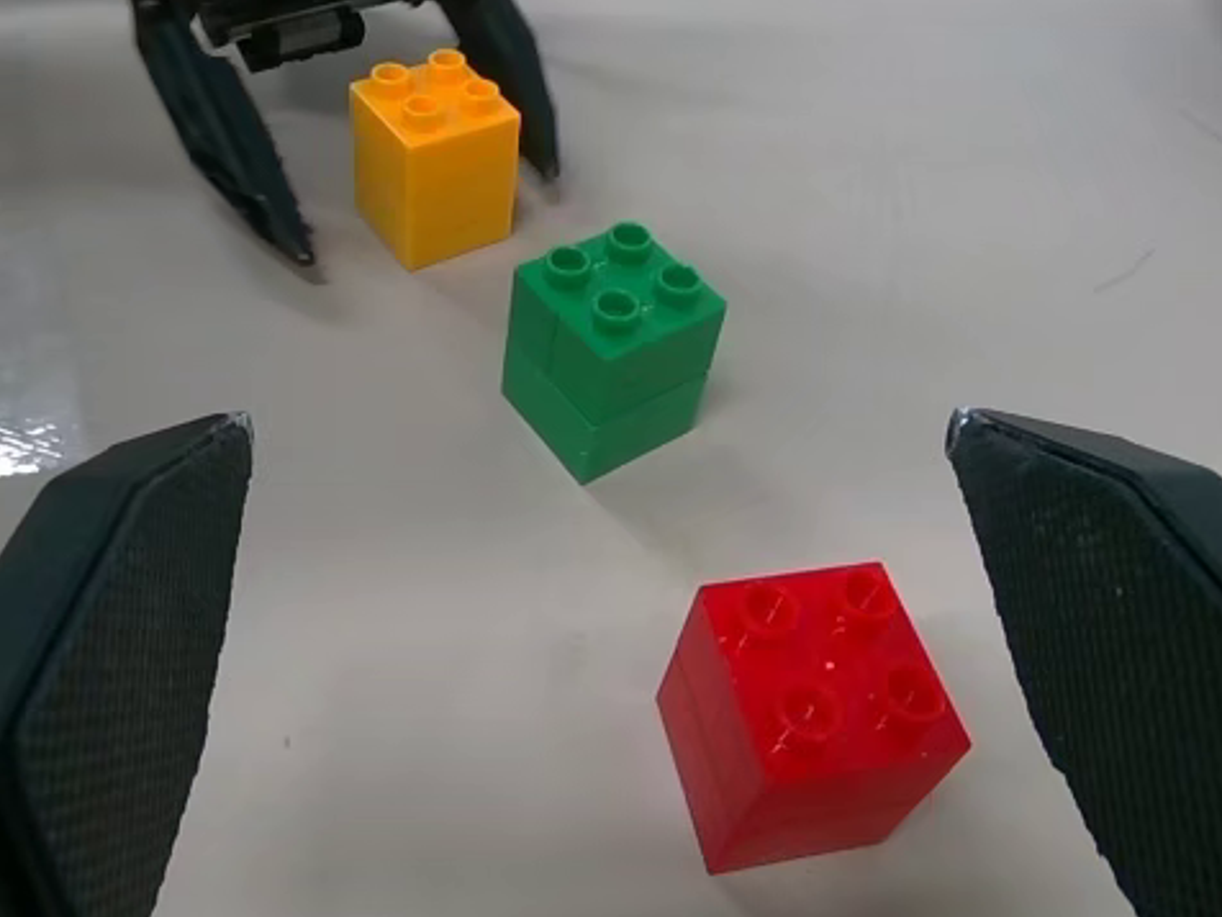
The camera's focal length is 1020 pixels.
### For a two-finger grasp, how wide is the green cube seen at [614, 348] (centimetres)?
4.9

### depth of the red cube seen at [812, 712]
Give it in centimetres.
13.5

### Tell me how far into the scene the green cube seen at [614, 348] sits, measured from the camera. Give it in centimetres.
18.4

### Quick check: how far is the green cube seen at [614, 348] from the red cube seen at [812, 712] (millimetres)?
72

